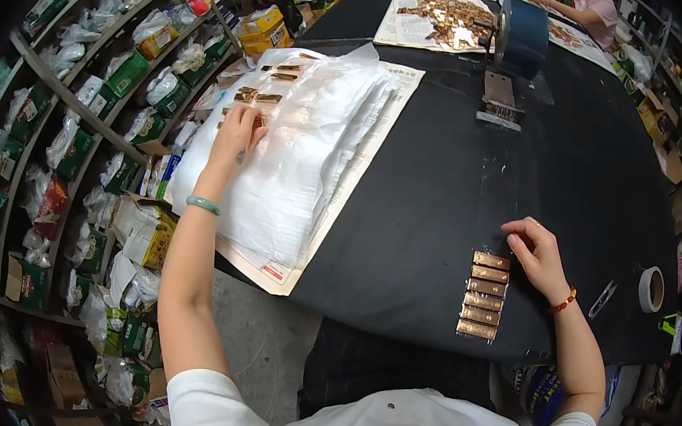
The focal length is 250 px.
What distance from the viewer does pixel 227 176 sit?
1.153 ft

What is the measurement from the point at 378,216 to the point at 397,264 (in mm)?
79

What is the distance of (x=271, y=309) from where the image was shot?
108.0 cm

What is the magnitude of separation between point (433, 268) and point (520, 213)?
0.586ft

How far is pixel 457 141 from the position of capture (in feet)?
1.336

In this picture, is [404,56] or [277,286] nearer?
[277,286]

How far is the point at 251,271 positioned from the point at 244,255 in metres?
0.029

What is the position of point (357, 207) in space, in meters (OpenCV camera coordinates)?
(0.025, -0.008, 0.393)

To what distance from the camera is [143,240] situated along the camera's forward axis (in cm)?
79.0

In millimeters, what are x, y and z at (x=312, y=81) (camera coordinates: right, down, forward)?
(-50, -228, 395)

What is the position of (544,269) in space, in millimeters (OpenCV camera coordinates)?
(253, 67, 234)

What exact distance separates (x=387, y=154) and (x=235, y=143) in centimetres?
24.8

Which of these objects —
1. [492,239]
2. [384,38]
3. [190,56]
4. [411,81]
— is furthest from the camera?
[190,56]

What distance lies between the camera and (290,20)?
1.400m

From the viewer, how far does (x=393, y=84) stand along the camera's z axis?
0.455 metres

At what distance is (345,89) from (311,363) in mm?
496

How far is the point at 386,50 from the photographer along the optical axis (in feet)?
1.806

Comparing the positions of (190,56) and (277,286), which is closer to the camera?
(277,286)

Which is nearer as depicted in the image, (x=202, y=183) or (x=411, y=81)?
(x=202, y=183)

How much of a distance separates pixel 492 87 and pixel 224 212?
59.4 cm

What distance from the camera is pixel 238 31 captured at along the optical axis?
1.226 meters

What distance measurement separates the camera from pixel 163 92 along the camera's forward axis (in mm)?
1001

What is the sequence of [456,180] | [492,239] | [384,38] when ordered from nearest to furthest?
[492,239] → [456,180] → [384,38]
